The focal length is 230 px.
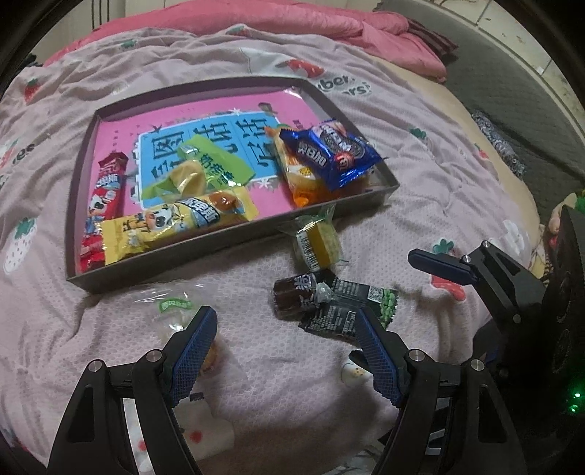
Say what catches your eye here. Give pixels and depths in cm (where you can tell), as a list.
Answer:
- brown candy (294, 296): 15.1 cm
- blue cookie pack (329, 150): 16.5 cm
- clear-wrapped pastry (176, 311)
- black-green pea packet (351, 311)
- pink strawberry-print blanket (439, 175): 26.8 cm
- yellow cake packet (318, 243): 16.1 cm

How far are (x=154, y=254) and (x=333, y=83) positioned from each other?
380 millimetres

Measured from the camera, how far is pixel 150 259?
4.95 inches

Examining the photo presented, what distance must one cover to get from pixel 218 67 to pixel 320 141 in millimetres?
284

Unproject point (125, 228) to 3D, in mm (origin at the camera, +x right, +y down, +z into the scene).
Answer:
(-107, -14, 121)

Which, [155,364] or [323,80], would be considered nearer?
[155,364]

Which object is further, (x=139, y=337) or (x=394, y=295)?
(x=394, y=295)

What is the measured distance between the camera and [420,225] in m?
0.219

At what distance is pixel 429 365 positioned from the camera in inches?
2.52

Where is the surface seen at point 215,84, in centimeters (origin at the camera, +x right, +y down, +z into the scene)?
(-9.5, -22.0, 22.9)

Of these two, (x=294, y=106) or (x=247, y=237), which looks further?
(x=294, y=106)

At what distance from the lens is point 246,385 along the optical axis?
0.131m

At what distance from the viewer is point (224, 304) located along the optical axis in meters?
0.151

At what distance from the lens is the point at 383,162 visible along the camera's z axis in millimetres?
215

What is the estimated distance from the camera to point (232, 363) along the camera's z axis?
13.5cm

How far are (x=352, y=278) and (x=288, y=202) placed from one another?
8.6cm

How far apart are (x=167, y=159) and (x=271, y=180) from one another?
0.107 metres

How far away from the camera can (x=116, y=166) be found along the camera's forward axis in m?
0.148
